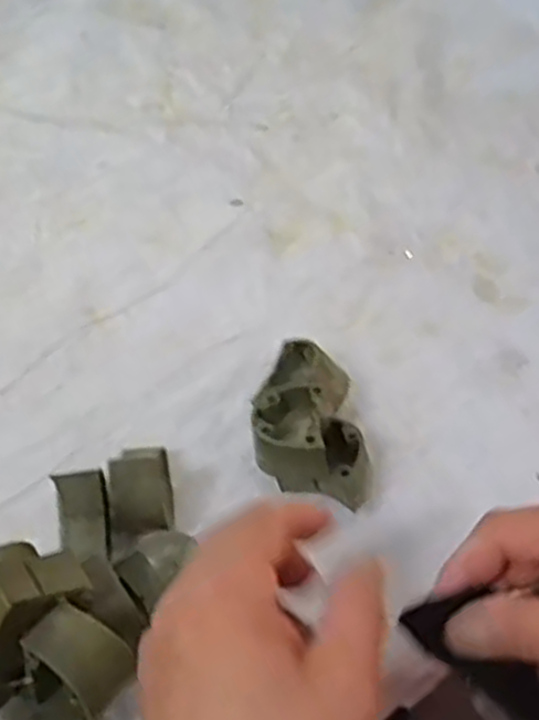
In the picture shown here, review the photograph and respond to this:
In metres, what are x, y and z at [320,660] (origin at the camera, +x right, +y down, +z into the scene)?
(0.016, 0.095, 0.259)

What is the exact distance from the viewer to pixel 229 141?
0.584 meters

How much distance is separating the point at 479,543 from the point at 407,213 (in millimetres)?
286

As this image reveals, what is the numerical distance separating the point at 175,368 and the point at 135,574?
13.2cm

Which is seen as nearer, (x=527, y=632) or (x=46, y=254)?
(x=527, y=632)

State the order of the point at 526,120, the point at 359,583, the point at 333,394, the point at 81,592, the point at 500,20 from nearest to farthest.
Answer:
1. the point at 359,583
2. the point at 81,592
3. the point at 333,394
4. the point at 526,120
5. the point at 500,20

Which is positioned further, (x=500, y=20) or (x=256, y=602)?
(x=500, y=20)

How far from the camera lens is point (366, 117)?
1.921 ft

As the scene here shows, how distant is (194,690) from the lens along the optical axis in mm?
251

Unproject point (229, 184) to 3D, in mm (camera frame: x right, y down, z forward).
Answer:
(-28, -123, 561)

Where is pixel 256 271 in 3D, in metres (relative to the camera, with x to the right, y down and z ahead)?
(-0.008, -0.058, 0.525)

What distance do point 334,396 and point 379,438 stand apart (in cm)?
3.9

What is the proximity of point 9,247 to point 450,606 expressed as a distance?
36.5 centimetres

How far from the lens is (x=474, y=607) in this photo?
311mm

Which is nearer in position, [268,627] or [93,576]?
[268,627]

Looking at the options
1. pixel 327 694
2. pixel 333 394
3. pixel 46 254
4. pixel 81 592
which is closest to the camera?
pixel 327 694

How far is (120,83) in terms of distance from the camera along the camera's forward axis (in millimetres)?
620

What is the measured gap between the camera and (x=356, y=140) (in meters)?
0.575

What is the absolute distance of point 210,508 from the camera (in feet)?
1.449

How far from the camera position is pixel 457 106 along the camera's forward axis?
1.925 feet

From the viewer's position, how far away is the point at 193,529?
43.7cm

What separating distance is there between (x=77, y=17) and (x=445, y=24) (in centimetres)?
30.2

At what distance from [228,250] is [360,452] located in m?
0.178
